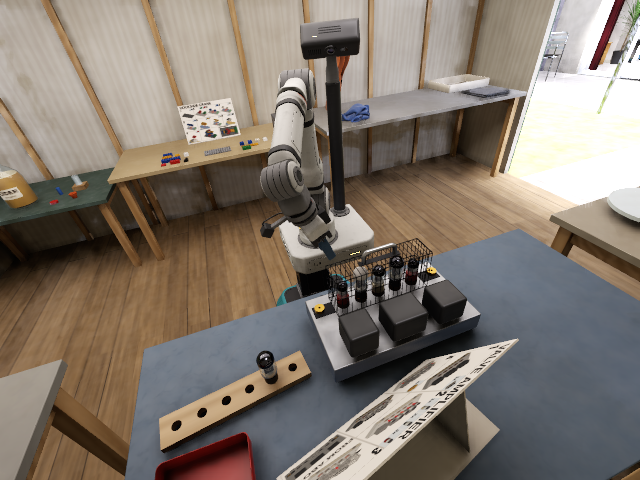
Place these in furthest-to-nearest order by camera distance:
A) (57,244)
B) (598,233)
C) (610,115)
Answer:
(610,115) → (57,244) → (598,233)

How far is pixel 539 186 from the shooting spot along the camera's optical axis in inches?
112.16

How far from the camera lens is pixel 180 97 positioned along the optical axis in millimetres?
2411

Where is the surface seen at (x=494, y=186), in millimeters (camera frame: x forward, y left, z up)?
(2923, -1699, 521)

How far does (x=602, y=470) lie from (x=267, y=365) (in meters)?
0.665

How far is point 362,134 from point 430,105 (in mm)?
794

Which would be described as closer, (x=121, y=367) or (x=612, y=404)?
(x=612, y=404)

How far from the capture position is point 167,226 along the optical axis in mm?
2859

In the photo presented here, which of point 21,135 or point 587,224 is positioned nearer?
point 587,224

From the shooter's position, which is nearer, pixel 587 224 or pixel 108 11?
pixel 587 224

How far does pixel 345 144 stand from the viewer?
3142 millimetres

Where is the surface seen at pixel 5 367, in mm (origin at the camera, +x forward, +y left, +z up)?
(1746, 1829, -741)

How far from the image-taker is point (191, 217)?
2.958m

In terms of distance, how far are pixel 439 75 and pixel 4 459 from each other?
147.69 inches

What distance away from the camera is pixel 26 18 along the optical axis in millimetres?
1928

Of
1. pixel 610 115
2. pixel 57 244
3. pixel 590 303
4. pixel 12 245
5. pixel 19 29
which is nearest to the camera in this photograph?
pixel 590 303

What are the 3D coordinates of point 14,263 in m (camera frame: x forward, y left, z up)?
(2.589, 2.635, -0.203)

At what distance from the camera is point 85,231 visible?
272.3 cm

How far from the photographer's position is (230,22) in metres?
2.282

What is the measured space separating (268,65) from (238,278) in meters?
1.784

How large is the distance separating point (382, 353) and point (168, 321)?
1658 mm

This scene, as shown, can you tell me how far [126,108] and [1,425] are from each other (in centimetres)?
237.2

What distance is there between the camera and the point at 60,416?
785 millimetres
